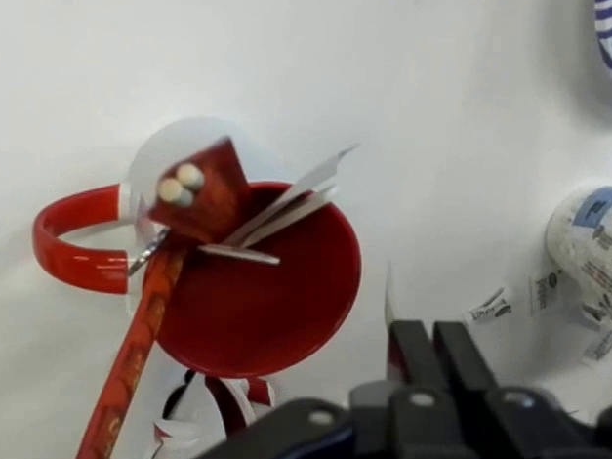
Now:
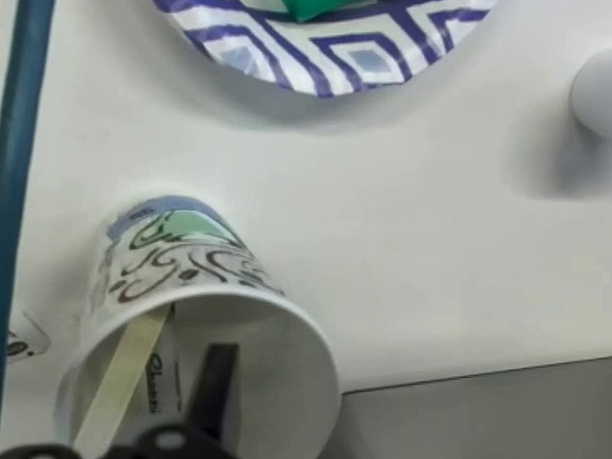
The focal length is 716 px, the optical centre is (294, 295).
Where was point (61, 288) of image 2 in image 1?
[527, 266]
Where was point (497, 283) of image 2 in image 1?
out of view
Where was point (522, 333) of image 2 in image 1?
out of view
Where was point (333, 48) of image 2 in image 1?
out of view
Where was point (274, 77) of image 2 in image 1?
out of view
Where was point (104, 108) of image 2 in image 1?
[556, 148]
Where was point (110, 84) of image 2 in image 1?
[560, 132]
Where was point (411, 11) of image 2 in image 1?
out of view
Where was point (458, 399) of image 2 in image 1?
out of view
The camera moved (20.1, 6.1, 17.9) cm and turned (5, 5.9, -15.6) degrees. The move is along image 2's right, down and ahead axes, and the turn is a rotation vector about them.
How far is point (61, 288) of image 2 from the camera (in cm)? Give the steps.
In image 1: (527, 266)
Lens distortion: small
Corrected for the turn = (527, 266) rotated by (-5, -5.9, 15.6) degrees = (440, 380)
Parallax in x = 440 − 61 = 379 px
Pixels from centre = 440 − 294 = 146 px
Depth = (focal length × move right − pixels from centre × move ahead) / parallax = (716 × 20.1 − 146 × 17.9) / 379 = (14391.6 − 2613.4) / 379 = 11778.2 / 379 = 31.1 cm
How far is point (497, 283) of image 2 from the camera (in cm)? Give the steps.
In image 1: out of view, so can't triangulate
Depth ≈ 37.2 cm
